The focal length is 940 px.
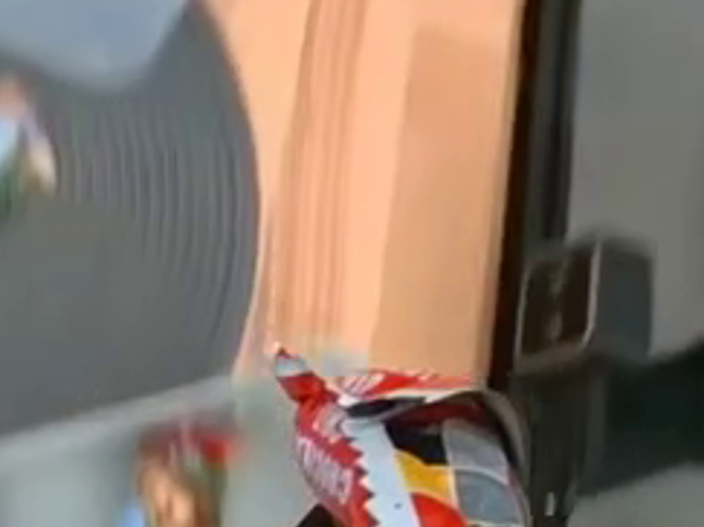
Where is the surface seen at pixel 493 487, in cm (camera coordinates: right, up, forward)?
(1.3, -2.0, 8.3)

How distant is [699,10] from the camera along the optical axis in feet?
5.71

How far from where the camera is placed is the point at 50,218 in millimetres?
324

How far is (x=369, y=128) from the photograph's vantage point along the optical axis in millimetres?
388

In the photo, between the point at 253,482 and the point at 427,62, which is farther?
the point at 427,62

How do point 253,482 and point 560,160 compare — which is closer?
point 253,482

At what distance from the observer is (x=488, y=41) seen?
42.7cm

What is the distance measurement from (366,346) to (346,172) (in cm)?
7.1

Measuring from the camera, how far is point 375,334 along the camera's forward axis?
358 millimetres

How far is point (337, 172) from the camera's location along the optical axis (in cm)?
37.5

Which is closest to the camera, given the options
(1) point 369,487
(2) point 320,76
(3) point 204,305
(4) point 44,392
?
(1) point 369,487

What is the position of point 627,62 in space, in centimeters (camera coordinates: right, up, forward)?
(45.4, 33.1, 163.3)

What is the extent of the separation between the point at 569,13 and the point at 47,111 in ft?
0.79

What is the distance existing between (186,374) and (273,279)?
0.166ft

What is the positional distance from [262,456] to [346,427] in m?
0.24

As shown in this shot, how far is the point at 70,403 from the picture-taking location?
0.30 metres

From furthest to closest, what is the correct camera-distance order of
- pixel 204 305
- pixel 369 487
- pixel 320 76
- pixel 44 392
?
pixel 320 76 > pixel 204 305 > pixel 44 392 > pixel 369 487

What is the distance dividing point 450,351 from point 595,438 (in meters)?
0.06

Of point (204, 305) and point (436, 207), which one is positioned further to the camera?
point (436, 207)

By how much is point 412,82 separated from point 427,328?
0.11 metres

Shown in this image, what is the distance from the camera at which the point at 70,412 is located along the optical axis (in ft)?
1.00

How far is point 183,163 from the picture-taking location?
35.0 cm

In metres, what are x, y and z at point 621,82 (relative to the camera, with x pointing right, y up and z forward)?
(0.440, 0.294, 1.612)
